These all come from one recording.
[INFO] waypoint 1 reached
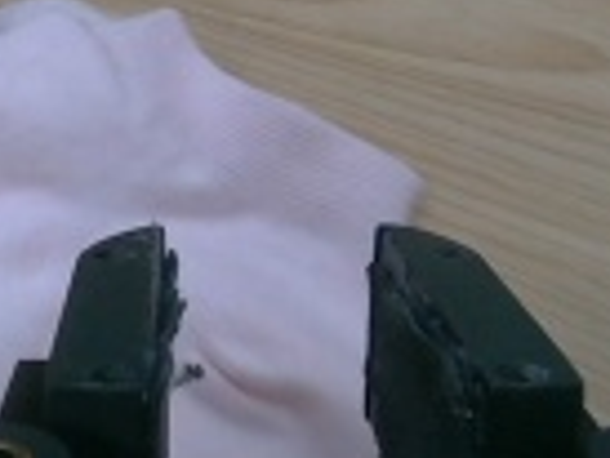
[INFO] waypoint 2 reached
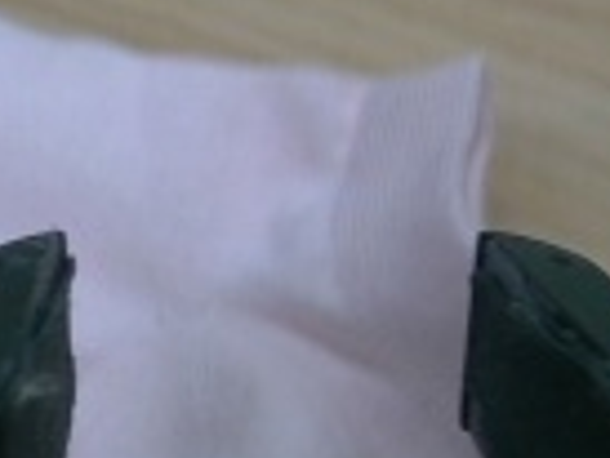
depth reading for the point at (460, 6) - 6.7 inches
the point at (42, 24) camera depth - 7.1 inches
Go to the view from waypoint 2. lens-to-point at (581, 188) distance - 5.6 inches
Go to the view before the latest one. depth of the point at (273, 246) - 6.6 inches
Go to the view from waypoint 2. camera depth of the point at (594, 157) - 5.8 inches
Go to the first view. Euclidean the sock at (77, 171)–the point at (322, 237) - 1.8 inches
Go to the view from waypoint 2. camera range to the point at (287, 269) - 5.1 inches
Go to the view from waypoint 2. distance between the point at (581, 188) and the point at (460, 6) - 1.7 inches
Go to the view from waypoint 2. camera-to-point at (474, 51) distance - 6.4 inches
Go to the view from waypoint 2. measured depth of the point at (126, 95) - 6.1 inches
